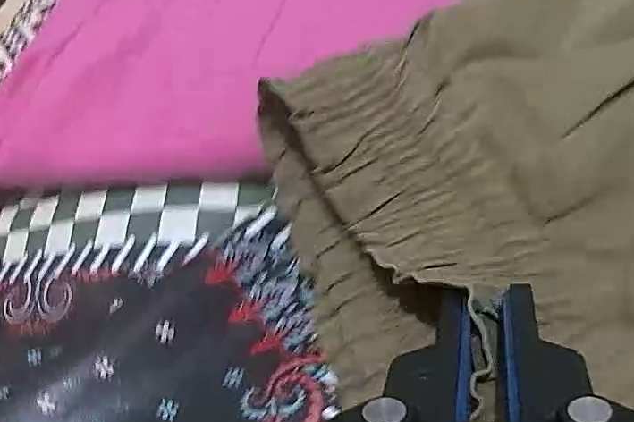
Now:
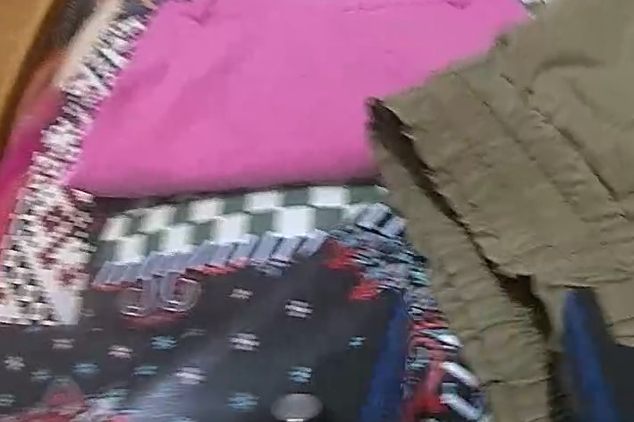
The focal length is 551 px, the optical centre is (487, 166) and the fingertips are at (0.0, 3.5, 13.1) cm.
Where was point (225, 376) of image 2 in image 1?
[81, 407]
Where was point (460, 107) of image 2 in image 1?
[359, 97]
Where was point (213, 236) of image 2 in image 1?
[96, 237]
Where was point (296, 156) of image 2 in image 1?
[193, 149]
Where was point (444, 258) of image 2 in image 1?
[331, 277]
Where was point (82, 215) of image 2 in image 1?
out of view
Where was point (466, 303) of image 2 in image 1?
[352, 341]
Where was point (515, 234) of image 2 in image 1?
[411, 252]
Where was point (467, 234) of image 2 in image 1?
[357, 249]
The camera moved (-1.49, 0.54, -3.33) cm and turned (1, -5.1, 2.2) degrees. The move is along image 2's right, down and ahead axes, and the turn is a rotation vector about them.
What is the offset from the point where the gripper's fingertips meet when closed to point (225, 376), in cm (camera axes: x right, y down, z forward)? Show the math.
Same point in image 1: (81, 407)
Lens distortion: too large to triangulate
Depth by eye ≈ 15.2 cm
Right of the camera ≈ -8.3 cm
Down from the camera ≈ 6.7 cm
Offset = (right, down, depth) - fingertips = (-8.3, 6.7, 15.2) - (0.0, 3.5, 13.1) = (-8.3, 3.2, 2.1) cm
Between the fingers? no
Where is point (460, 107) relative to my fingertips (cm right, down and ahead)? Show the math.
Same point in image 1: (359, 97)
Lens distortion: small
With the camera's turn undone = (359, 97) rotated by (-1, 5.1, -2.2) degrees = (408, 112)
Parallax in x = 408 - 460 = -52 px
Pixels from centre = 408 - 487 = -79 px
Depth = (focal length * move right - pixels from centre * move ahead) / parallax = (551 * (-1.49) - (-79) * (-3.33)) / (-52) = (-820.99 - 263.07) / (-52) = -1084.06 / (-52) = 20.8 cm
Right of the camera = (x - centre x) * depth / focal length = (460 - 487) * 20.8 / 551 = -1.0 cm
Down from the camera = (y - centre y) * depth / focal length = (107 - 166) * 20.8 / 551 = -2.2 cm
Offset = (right, down, depth) - fingertips = (-1.0, -2.2, 20.8) - (0.0, 3.5, 13.1) = (-1.0, -5.7, 7.7) cm
Between the fingers? no
